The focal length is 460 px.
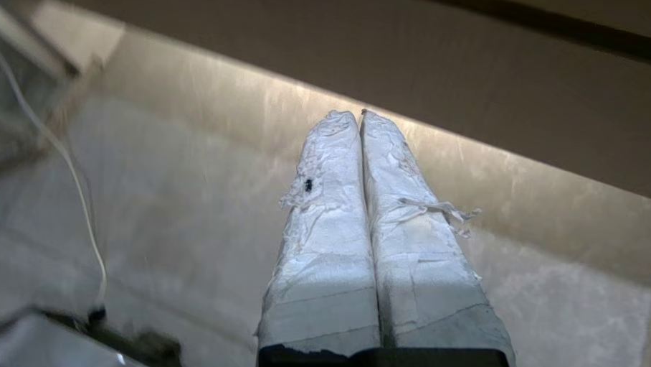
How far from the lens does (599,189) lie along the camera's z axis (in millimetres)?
822

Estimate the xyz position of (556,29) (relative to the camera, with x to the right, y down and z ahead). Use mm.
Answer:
(195, -130, 384)

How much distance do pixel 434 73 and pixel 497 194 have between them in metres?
0.38

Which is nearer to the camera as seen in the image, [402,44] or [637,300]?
[402,44]

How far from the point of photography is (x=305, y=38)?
1.857 ft

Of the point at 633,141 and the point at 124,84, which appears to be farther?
the point at 124,84

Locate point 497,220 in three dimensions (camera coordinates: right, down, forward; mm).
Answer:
(302, 63, 818)

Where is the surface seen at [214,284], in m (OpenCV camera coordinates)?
(-0.193, 0.176, 0.821)

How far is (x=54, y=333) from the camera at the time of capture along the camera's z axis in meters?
0.58

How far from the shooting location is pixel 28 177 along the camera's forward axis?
0.91 meters

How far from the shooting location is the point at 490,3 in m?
0.39

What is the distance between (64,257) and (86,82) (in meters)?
0.35

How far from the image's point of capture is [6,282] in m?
0.84

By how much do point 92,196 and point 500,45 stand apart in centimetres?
77.8

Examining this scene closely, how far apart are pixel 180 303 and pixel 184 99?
0.40 m

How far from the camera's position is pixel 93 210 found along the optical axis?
876 millimetres

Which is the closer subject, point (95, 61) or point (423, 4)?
point (423, 4)

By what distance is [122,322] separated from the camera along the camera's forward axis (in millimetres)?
812

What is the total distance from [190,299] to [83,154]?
1.217ft

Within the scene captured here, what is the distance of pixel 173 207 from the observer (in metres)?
0.87

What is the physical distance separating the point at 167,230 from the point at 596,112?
0.70 metres
